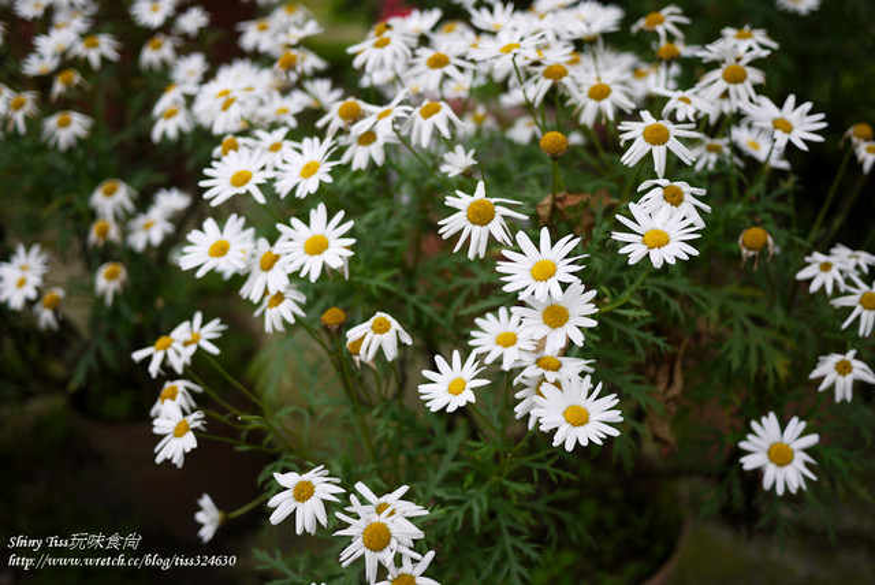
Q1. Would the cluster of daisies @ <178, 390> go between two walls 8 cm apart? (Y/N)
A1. Y.

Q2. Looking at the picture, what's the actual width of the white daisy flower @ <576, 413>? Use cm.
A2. 3.6 cm.

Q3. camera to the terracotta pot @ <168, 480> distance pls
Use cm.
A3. 66.2 cm.

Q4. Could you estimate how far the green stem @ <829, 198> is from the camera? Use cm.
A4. 49.9 cm.

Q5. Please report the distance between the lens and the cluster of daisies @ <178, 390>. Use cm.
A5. 45.0 cm.

